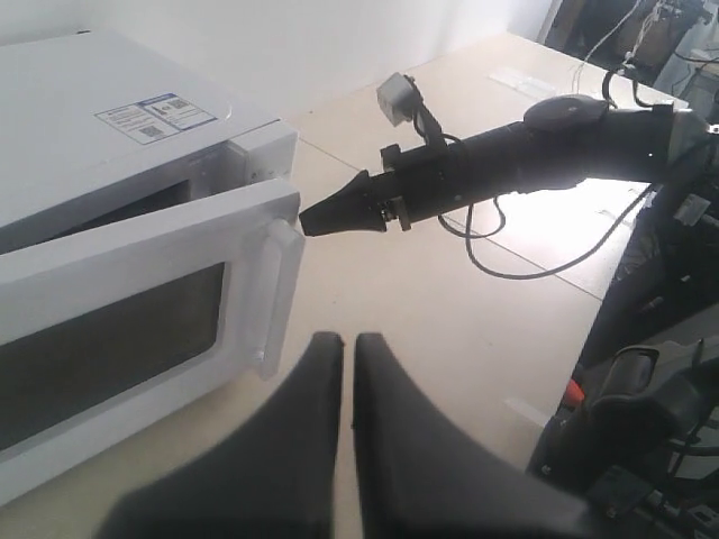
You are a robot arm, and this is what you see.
Input: As seen in the photo, which lies farther from the camera: the point at column 93, row 430 or the point at column 355, row 128? Answer in a sentence.
Output: My answer is the point at column 355, row 128.
Input: Report the depth value at the point at column 273, row 65. Give it in cm. Answer in a sentence.
Output: It's 97.8cm away.
Input: Is the point at column 170, row 326 located more distant from the camera compared to the point at column 348, row 102?
Output: no
Input: Quick one: depth of the point at column 361, row 290? Give it in cm. Tell me briefly.
Output: Looks like 77.2cm.
Input: Could you estimate how far the point at column 255, row 148 is from the camera? Give it in cm. Answer in a sentence.
Output: I'd say 51.7cm.
